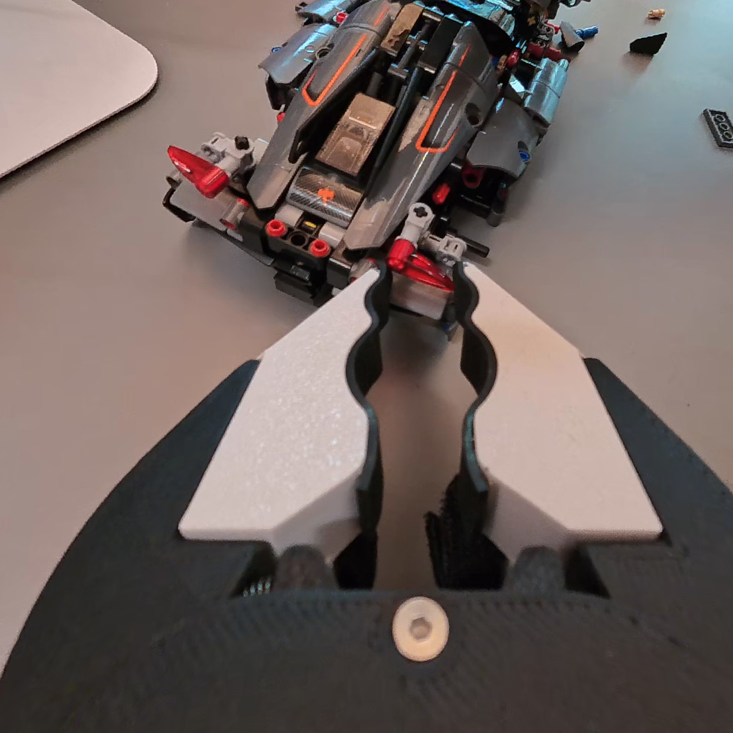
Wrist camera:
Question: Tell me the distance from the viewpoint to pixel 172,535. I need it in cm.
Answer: 6.9 centimetres.

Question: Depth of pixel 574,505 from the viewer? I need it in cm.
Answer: 6.5 centimetres.

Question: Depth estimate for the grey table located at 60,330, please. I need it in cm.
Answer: 17.7 centimetres.

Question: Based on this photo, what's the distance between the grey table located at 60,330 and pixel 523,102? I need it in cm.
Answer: 20.1 centimetres.

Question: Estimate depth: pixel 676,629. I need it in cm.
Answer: 5.2 centimetres.

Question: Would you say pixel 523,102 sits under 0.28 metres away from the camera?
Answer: Yes.

